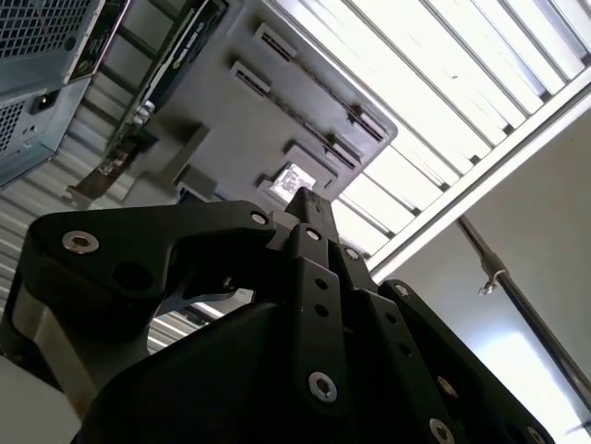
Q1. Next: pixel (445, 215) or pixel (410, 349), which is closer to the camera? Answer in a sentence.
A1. That would be pixel (410, 349).

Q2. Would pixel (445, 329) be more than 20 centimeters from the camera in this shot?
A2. no

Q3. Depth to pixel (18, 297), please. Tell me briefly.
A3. Roughly 7.3 centimeters from the viewpoint.

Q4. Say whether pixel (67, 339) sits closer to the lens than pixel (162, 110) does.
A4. yes

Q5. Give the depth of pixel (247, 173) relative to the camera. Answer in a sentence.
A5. It's 37.3 centimeters away.

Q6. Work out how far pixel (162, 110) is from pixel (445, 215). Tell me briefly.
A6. Best guess: 31.3 centimeters.

